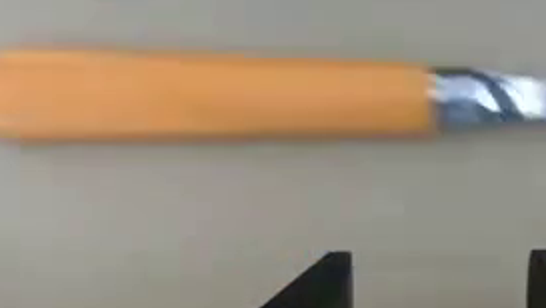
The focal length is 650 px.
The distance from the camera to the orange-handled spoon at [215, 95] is 13.4 centimetres.
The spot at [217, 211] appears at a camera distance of 14.0 centimetres.
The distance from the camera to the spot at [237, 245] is 13.8 centimetres.
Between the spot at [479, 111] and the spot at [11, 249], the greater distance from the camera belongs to the spot at [11, 249].
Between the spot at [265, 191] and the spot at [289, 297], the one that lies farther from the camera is the spot at [265, 191].
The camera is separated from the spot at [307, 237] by 13.5 centimetres.
